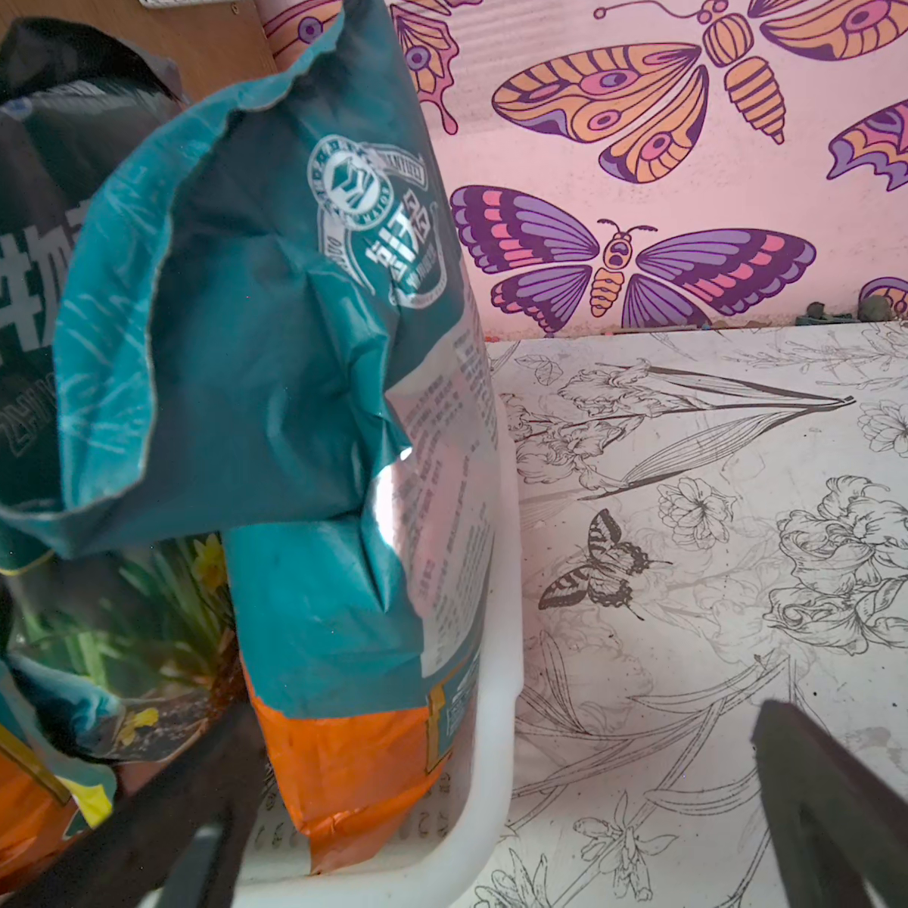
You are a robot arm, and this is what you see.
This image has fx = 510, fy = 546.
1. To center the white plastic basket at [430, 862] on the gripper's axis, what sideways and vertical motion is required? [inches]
1.0 inches to the left; 3.5 inches down
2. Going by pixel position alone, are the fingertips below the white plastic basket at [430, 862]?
no
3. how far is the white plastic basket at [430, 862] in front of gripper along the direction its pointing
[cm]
about 2.4 centimetres
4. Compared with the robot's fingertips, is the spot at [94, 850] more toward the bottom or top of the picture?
bottom
